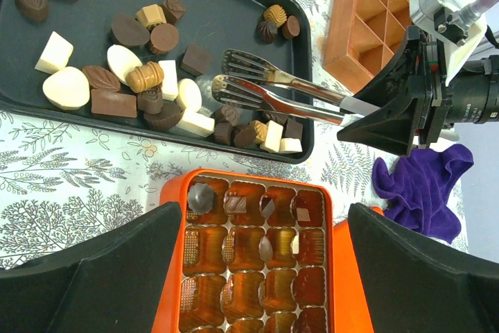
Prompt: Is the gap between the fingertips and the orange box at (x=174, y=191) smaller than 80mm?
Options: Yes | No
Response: No

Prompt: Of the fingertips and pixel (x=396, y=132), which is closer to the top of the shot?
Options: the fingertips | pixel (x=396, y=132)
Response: pixel (x=396, y=132)

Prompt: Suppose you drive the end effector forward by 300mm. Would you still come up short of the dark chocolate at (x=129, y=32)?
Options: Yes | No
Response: No

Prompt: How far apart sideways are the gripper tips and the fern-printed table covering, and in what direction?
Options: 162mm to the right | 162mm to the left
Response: 162mm to the left

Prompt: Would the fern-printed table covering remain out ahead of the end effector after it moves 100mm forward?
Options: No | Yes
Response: No

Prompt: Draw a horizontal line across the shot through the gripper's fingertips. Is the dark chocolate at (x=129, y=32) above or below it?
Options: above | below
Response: above

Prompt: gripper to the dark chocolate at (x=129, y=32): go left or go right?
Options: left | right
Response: left

